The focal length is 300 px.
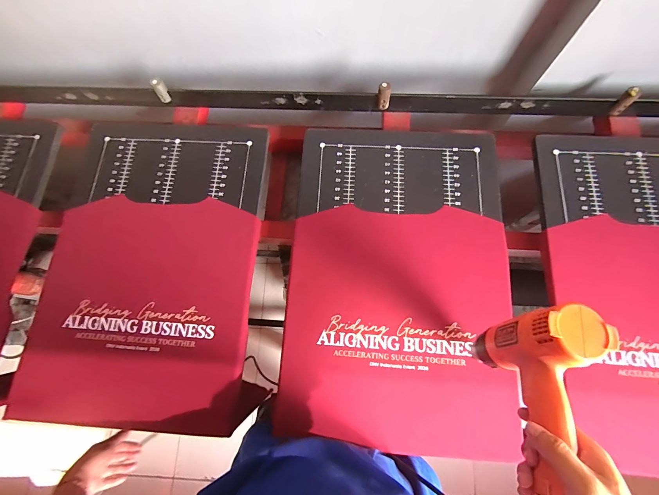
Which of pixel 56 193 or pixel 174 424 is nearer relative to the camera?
pixel 174 424

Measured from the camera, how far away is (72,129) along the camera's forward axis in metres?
0.748

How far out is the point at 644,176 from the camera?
60.6cm

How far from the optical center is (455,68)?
742 mm

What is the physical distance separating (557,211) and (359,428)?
54.9 cm

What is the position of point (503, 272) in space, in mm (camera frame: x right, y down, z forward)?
(320, 46, 560)

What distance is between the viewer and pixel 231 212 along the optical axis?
62.4 cm

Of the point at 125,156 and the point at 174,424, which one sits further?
the point at 125,156

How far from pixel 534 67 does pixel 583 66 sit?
0.370 ft

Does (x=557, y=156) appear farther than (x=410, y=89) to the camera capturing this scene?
No

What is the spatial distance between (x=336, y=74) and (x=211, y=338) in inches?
27.48

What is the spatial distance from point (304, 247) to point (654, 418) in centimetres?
65.2

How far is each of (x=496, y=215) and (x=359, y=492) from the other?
51.8 cm

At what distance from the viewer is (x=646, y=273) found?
55.6cm

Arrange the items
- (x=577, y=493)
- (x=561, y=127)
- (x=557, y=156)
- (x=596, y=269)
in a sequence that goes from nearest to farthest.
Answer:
1. (x=577, y=493)
2. (x=596, y=269)
3. (x=557, y=156)
4. (x=561, y=127)

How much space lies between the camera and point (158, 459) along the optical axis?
1352 millimetres

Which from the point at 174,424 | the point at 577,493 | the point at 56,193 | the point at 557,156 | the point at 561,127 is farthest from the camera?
the point at 561,127

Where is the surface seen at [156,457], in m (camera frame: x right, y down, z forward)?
(-0.764, 0.927, 1.348)

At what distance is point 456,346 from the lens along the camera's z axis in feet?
1.749

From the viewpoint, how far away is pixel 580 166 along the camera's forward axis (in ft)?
2.016

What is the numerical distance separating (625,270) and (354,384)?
53.8cm

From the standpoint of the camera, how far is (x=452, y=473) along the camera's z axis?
4.357 feet

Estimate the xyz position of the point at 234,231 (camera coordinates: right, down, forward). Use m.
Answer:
(-0.188, -0.032, 0.606)
